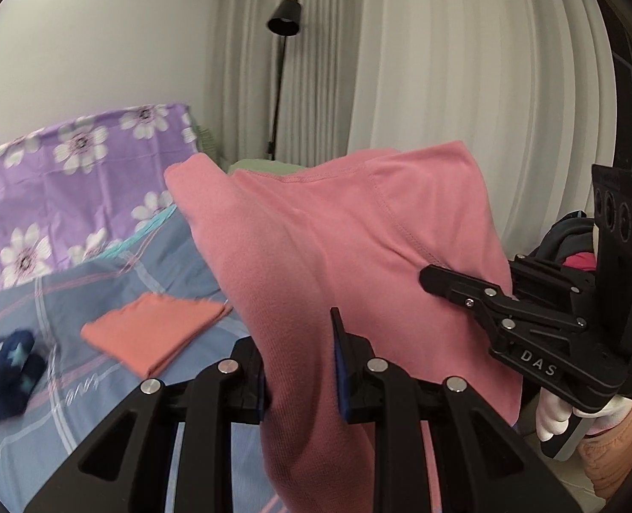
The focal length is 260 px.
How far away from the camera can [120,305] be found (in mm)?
470

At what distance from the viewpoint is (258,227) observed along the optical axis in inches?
4.44

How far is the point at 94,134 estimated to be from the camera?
0.655 meters

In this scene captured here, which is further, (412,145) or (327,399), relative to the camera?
(412,145)

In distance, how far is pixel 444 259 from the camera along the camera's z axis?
16.1 centimetres

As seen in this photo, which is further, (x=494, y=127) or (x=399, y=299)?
(x=494, y=127)

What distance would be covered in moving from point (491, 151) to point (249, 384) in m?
0.968

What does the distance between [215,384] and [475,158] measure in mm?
964

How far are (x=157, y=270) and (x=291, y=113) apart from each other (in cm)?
83.3

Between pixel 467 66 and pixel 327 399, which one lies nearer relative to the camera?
pixel 327 399

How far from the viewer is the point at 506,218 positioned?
2.476ft

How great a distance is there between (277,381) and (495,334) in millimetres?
100

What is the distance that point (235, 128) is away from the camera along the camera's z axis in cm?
118.9

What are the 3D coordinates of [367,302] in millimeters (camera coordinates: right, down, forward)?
(31, 28, 154)

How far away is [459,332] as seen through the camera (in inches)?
5.90

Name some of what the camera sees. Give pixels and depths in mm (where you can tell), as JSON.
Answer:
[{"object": "folded orange cloth", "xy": [154, 335], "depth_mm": 315}, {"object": "black floor lamp", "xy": [284, 18]}, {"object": "pink garment", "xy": [350, 245], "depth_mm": 176}, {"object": "bed", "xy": [107, 279], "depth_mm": 508}]

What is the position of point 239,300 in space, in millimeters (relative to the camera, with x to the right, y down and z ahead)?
(-27, 16, 92)

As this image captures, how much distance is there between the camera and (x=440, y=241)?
0.163 m
